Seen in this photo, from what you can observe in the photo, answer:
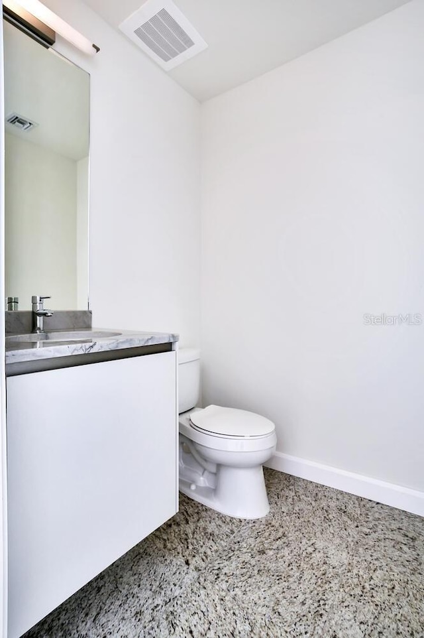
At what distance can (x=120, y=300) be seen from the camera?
177 centimetres

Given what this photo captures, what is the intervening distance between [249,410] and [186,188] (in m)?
1.55

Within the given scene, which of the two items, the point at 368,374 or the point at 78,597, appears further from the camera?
the point at 368,374

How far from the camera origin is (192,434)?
164cm

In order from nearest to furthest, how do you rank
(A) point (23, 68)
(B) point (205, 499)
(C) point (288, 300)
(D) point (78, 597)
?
(D) point (78, 597)
(A) point (23, 68)
(B) point (205, 499)
(C) point (288, 300)

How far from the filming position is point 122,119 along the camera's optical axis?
176cm

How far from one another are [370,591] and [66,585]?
102 cm

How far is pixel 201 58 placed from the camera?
6.26 feet

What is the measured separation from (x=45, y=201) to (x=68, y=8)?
909mm

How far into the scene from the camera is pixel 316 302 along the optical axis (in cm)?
188

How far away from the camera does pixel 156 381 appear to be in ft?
3.66

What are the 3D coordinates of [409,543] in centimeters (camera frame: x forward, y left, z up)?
(139, -84, -96)

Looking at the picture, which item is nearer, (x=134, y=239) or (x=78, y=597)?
(x=78, y=597)

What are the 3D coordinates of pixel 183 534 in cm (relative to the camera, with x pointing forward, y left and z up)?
(143, 12, -95)

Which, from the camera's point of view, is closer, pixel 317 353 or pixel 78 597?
pixel 78 597

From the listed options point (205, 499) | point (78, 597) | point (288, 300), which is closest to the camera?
point (78, 597)

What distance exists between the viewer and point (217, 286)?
2.29m

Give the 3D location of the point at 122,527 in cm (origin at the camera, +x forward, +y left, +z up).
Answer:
(102, 28, -65)

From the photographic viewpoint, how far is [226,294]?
2.25 metres

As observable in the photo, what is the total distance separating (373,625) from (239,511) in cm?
66

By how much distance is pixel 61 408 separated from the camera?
85 cm

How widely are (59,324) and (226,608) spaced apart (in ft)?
4.18

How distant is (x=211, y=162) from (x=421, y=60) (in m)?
1.26
